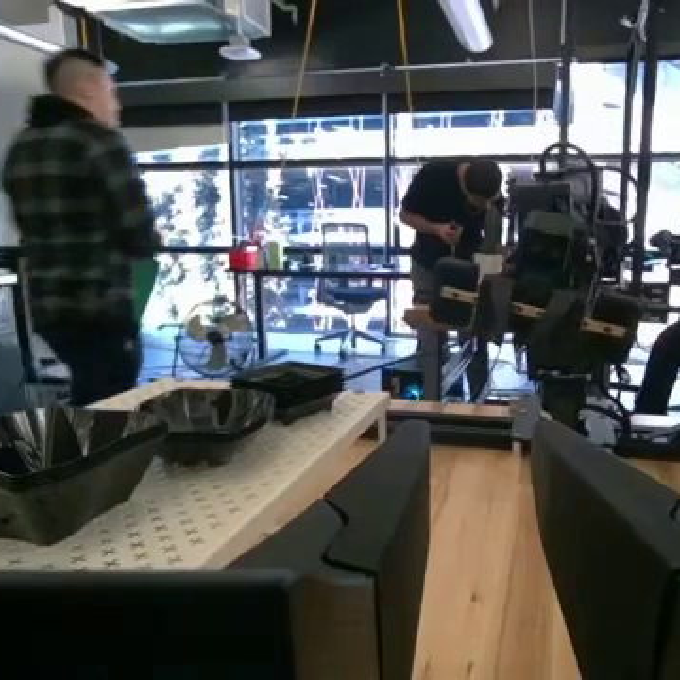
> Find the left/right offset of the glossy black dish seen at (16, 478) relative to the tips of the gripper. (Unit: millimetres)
left by 171
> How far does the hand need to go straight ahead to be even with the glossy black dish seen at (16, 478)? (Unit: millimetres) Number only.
107
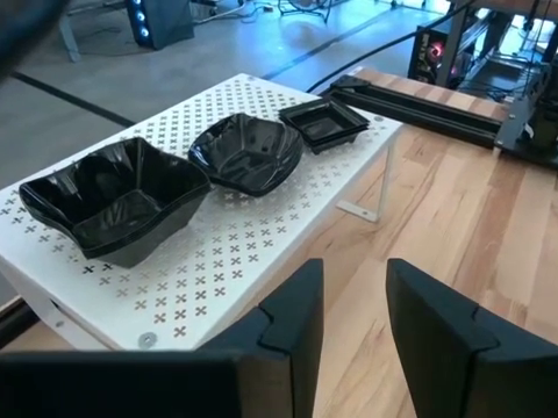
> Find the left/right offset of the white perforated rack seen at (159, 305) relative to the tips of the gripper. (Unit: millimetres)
left by 105
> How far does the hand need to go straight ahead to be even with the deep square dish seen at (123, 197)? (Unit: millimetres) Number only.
164
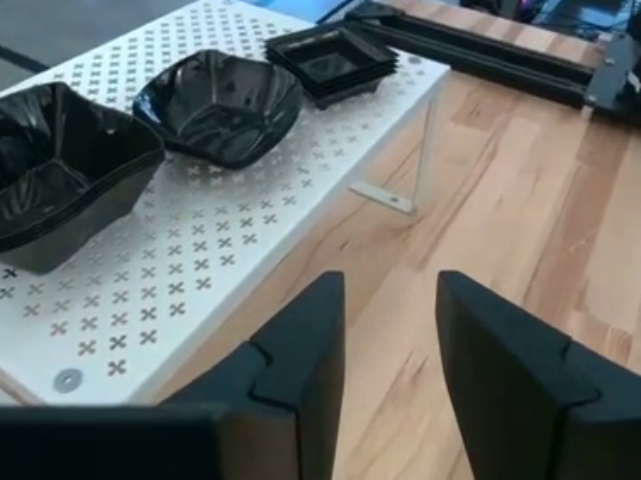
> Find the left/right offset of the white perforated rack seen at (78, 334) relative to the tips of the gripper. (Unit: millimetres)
left by 113
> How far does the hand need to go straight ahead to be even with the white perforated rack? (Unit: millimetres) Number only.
84
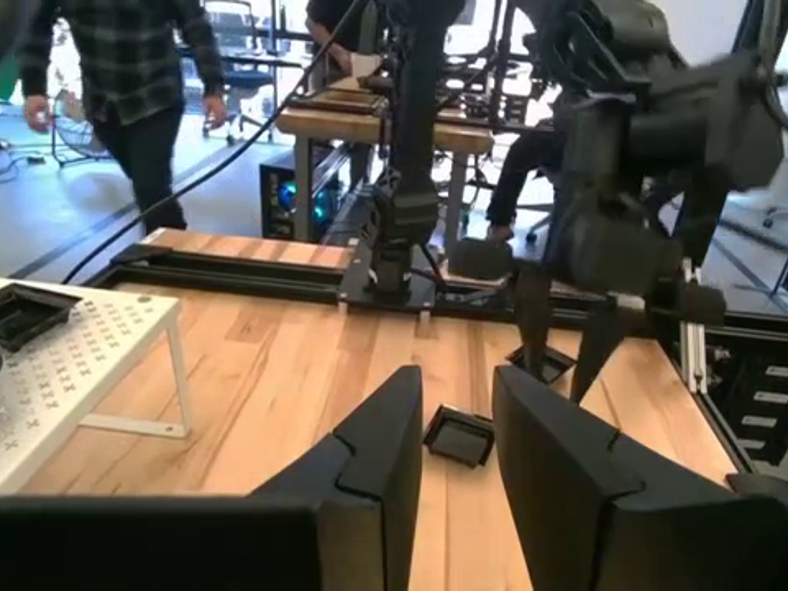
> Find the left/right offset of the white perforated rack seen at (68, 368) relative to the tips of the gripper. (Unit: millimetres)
left by 229
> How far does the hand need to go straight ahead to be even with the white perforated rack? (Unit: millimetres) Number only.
202
